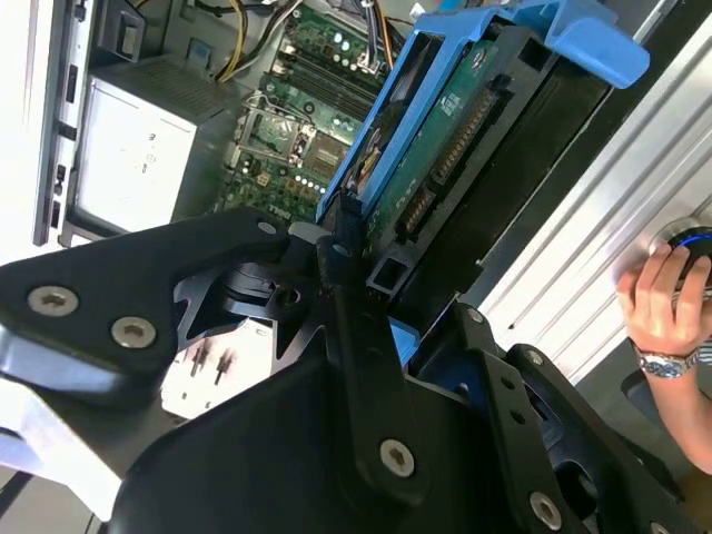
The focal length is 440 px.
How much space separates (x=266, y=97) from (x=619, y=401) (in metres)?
1.84

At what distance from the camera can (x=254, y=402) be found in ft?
0.24

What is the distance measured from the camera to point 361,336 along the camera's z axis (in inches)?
3.51

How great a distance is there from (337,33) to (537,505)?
41.9cm

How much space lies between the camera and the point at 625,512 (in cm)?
8.4

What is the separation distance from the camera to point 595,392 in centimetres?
169.9

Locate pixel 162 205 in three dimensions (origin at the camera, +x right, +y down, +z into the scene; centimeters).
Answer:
(-15.6, -4.8, 35.7)

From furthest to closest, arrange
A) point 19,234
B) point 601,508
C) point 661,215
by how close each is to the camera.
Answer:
point 661,215 > point 19,234 > point 601,508

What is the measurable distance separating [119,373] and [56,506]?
5.988 ft

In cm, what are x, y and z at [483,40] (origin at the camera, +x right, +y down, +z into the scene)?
(3.5, -6.1, 12.0)

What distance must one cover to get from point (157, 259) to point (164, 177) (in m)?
0.29

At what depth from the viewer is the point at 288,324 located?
0.373 feet

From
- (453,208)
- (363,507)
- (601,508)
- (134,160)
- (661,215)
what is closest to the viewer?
(363,507)

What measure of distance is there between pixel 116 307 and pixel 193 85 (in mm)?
373

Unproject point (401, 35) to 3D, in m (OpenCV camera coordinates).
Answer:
(0.039, -0.190, 0.364)

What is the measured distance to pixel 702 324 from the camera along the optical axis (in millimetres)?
488

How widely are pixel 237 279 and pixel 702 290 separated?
0.52m

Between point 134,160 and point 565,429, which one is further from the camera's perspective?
point 134,160

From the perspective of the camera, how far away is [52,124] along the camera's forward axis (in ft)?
1.04

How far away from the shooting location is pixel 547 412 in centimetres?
11.1

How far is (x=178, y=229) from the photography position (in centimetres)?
9.7

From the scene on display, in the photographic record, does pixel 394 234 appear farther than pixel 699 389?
No

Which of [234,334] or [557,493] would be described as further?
[234,334]
